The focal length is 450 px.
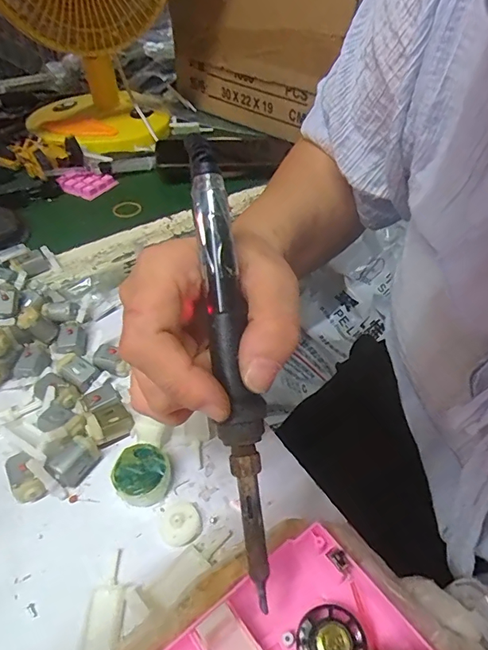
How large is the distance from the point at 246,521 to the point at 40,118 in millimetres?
642

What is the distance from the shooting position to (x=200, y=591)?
197 mm

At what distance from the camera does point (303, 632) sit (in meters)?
0.189

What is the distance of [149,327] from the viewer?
0.168m

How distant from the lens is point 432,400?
254 millimetres

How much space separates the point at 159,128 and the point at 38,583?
1.868ft

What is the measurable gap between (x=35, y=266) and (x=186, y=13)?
17.62 inches

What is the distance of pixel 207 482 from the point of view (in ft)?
0.908

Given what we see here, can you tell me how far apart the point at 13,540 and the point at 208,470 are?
0.115 m

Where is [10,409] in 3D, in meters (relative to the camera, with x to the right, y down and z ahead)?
(-0.160, 0.058, 0.312)

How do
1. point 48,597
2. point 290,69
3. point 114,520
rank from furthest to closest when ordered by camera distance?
point 290,69, point 114,520, point 48,597

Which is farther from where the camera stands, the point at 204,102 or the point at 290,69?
the point at 204,102

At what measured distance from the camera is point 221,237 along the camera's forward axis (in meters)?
0.191

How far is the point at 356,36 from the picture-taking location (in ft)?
0.968

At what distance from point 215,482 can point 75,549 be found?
3.33 inches

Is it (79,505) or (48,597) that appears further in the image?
(79,505)

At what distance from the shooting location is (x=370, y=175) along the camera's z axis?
0.319 m

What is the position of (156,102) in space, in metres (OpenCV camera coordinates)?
(-0.132, -0.335, 0.684)

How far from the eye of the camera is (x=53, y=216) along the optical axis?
493 millimetres

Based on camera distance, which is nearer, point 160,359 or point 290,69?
point 160,359

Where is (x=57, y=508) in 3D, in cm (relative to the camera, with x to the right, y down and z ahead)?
(-10.9, 10.8, 26.6)

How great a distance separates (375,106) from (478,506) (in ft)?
0.778

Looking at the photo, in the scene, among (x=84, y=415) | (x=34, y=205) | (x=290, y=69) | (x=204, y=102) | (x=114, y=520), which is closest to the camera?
(x=114, y=520)
